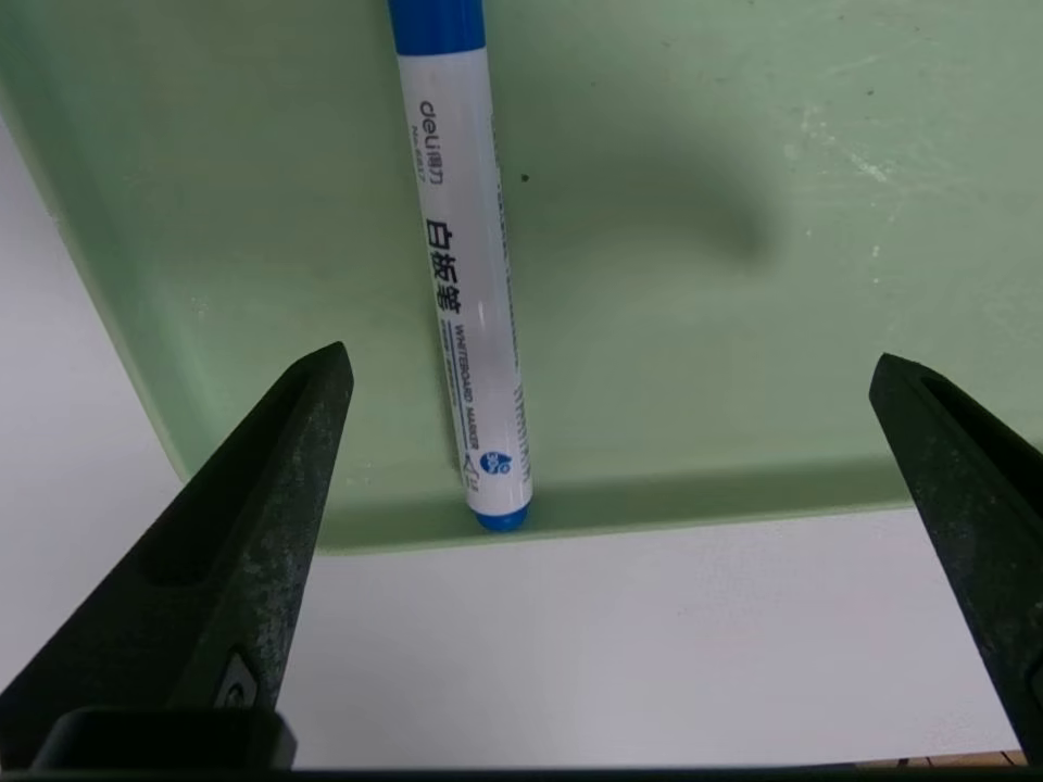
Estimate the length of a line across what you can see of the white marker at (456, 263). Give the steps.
Physical size: about 1.6 cm
Edges: (427, 268), (507, 257)
Apparent size = sqrt((507 - 427)^2 + (268 - 257)^2) = 81 px
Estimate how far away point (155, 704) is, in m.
0.062
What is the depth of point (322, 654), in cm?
21.8
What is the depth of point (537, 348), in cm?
16.0
